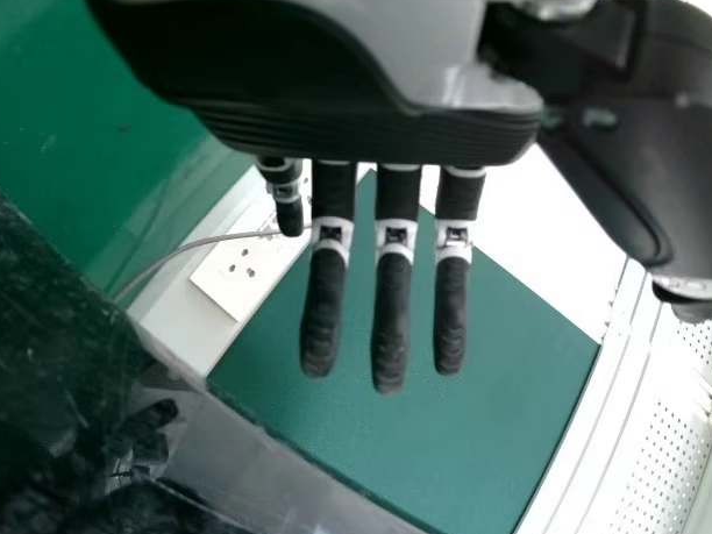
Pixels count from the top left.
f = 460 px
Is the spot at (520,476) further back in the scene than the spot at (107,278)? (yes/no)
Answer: Yes
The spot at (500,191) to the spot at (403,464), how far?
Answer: 0.369 m
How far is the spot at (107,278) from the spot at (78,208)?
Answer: 0.104 m
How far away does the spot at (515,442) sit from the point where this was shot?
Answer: 0.523 m
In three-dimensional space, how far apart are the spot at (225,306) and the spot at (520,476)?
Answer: 0.414 m
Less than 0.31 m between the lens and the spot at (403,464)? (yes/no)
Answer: No
